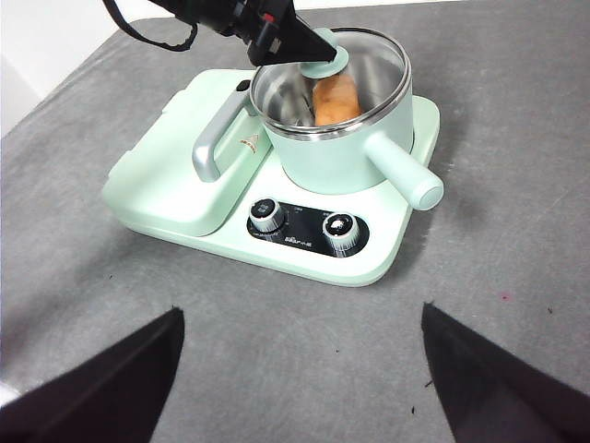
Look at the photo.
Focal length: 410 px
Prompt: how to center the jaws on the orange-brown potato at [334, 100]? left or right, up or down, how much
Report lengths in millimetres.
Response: Roughly 31 mm right and 35 mm up.

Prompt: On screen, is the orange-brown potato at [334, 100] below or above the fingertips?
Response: The orange-brown potato at [334, 100] appears above the fingertips in the shot.

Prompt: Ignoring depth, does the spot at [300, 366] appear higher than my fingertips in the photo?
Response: No.

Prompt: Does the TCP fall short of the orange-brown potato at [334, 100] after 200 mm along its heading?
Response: yes

